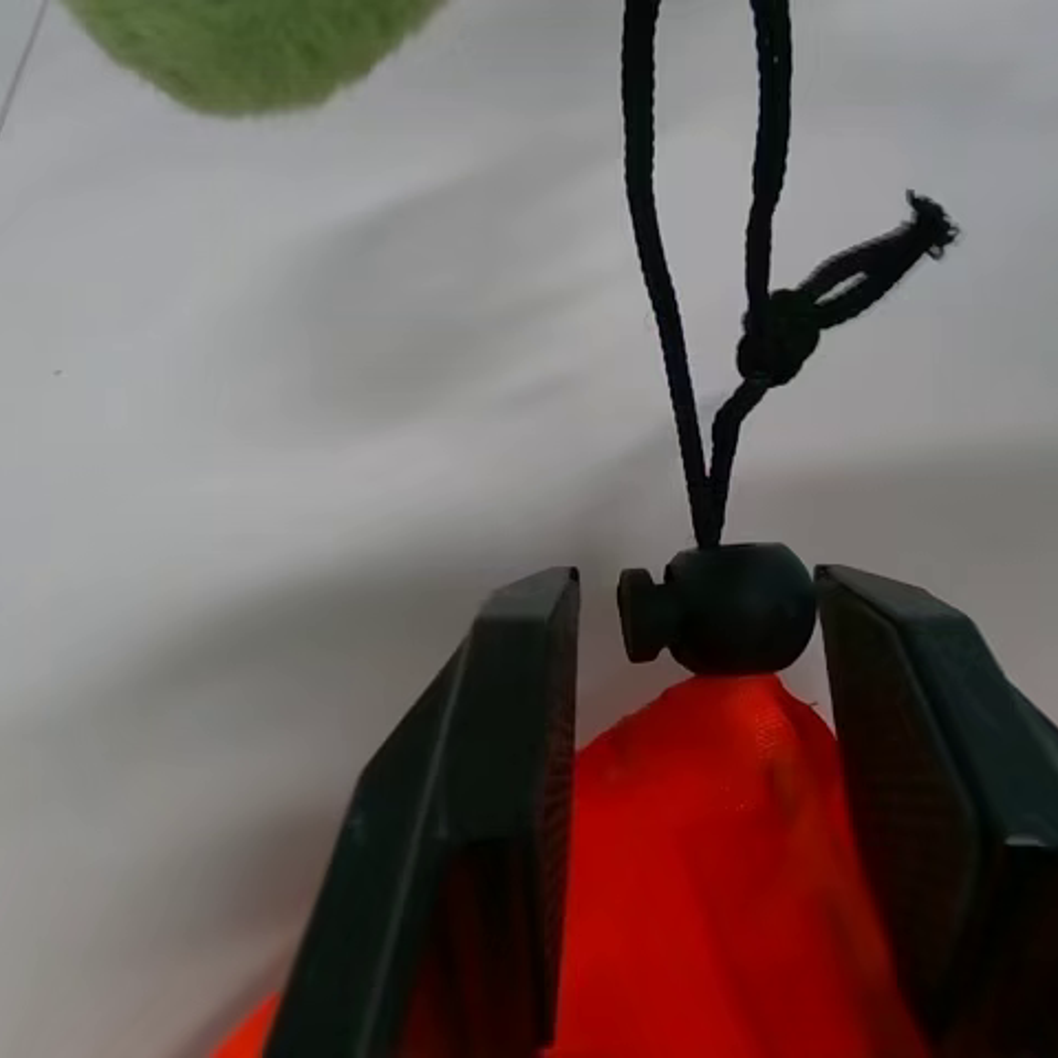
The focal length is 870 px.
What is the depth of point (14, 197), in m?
0.239
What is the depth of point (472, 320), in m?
0.174
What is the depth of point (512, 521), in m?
0.149
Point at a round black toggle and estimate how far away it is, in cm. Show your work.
Location: (730, 609)
Edges: (620, 608), (814, 608)
Size in pixels = 814 - 620 = 194 px
Physical size ≈ 2.3 cm
Depth = focal length · physical size / size in pixels = 870 · 2.3 / 194 = 10.3 cm
